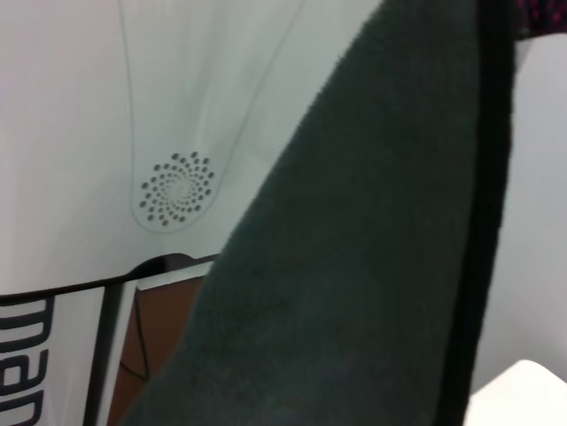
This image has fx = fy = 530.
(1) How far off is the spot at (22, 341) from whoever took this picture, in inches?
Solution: 18.3 inches
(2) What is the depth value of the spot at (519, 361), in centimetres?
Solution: 75.7 centimetres
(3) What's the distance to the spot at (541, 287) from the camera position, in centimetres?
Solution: 76.5 centimetres
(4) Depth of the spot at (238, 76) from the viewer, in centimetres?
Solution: 44.8 centimetres
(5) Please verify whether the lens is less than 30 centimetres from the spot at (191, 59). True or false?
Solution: false
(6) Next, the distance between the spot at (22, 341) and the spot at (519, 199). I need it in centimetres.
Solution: 64.3 centimetres
